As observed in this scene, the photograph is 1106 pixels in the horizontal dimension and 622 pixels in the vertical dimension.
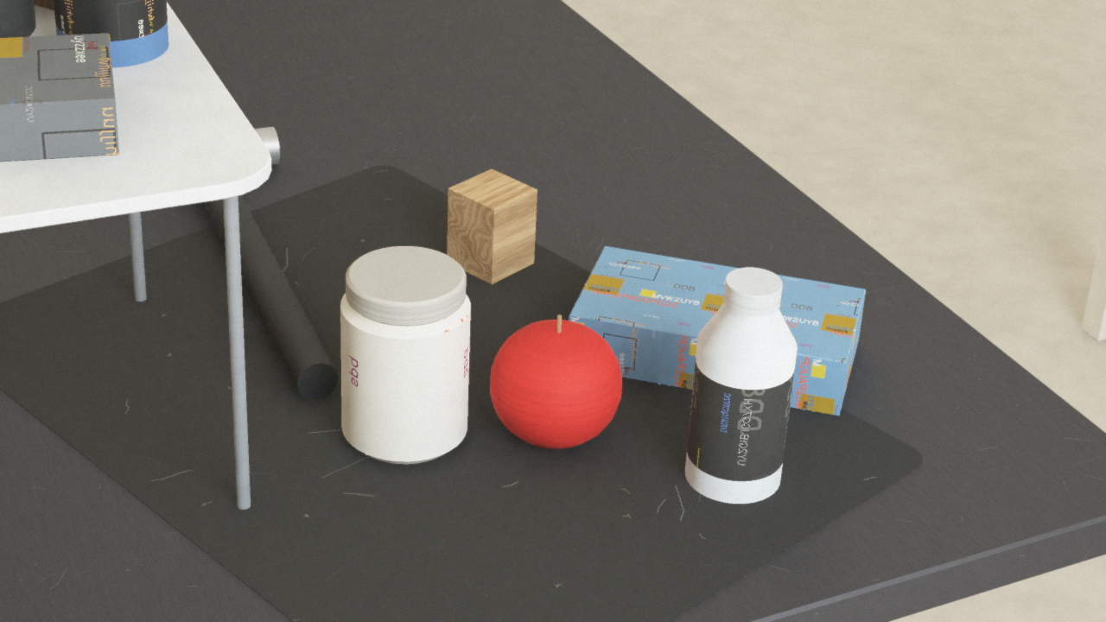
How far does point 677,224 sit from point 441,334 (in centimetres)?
34.4

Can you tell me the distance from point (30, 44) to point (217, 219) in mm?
326

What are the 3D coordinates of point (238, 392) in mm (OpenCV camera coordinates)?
(-163, 42, 1030)

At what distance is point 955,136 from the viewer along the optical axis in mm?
3067

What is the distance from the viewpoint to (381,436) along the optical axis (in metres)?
1.10

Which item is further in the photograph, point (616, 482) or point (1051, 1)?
point (1051, 1)

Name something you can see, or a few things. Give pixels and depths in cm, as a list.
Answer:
- box [684,296]: 120.9 cm
- jar [404,354]: 106.7 cm

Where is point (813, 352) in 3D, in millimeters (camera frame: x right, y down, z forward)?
(152, 24, 1161)

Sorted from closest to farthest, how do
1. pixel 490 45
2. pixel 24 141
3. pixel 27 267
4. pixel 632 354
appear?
pixel 24 141 → pixel 632 354 → pixel 27 267 → pixel 490 45

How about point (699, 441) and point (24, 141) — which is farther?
point (699, 441)

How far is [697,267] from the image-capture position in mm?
1241

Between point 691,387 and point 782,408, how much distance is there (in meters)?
0.12

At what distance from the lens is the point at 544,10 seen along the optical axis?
66.61 inches

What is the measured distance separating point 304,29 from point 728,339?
69.9 cm

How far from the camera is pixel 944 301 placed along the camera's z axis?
8.616 feet

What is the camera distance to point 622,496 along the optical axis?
1094 millimetres

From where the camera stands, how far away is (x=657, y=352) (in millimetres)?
1182

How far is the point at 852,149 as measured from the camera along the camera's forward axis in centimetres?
301.1
